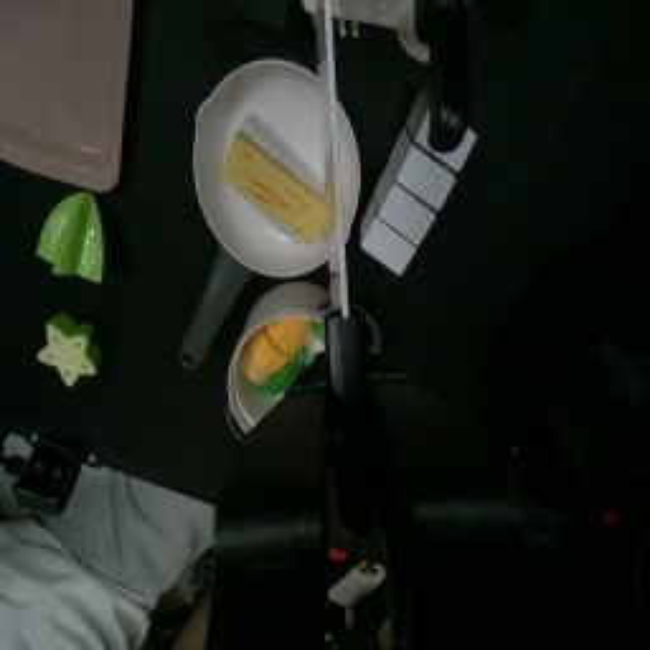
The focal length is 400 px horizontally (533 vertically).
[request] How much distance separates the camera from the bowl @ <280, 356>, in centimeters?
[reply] Around 32.5 cm.
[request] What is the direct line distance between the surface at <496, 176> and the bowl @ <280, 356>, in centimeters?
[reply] Around 19.7 cm.
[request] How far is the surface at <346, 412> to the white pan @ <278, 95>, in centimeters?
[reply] Around 22.0 cm.
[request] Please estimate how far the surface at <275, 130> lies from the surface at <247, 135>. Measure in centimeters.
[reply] Around 2.8 cm.
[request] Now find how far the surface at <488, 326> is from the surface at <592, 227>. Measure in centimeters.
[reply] Around 9.8 cm.
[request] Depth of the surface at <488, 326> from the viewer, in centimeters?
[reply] Around 35.4 cm.
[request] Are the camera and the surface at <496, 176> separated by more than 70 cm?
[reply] No.
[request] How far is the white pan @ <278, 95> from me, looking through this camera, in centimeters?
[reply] Around 27.5 cm.
